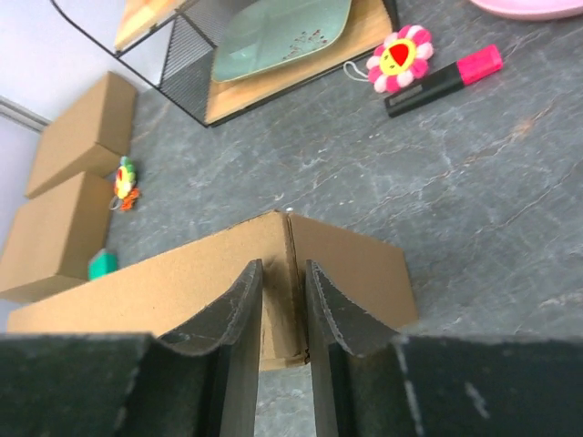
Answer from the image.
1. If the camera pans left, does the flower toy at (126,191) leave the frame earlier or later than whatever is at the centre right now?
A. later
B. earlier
A. later
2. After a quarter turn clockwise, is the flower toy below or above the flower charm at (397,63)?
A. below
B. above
B. above
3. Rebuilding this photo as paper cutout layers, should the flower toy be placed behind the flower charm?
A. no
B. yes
B. yes
